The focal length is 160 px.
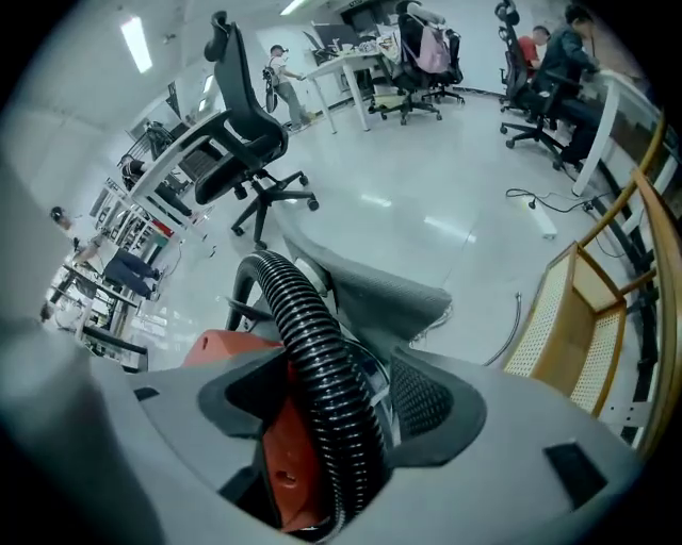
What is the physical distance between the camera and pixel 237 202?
1.503 m

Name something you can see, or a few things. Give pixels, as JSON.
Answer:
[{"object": "hose", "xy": [310, 330]}]

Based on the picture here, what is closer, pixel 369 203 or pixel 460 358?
pixel 460 358

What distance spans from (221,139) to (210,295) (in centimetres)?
89.7

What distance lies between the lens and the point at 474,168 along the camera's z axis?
665 millimetres

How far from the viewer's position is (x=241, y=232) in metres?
1.083

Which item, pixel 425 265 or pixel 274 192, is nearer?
pixel 425 265

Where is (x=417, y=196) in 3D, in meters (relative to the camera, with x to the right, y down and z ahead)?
(0.388, -0.359, 0.701)

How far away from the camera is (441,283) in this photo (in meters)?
0.483

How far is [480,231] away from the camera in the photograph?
1.665 ft

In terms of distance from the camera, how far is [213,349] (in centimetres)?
10.0

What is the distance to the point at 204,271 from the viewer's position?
1.076m

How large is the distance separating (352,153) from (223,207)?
158.8 centimetres

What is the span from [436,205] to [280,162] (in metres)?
1.802

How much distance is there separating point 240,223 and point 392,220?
978 millimetres

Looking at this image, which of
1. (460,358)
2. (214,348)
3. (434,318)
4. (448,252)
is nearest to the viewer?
(214,348)

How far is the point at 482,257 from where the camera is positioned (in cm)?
46.5

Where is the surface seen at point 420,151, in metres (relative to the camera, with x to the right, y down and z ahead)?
(0.566, -0.809, 0.888)
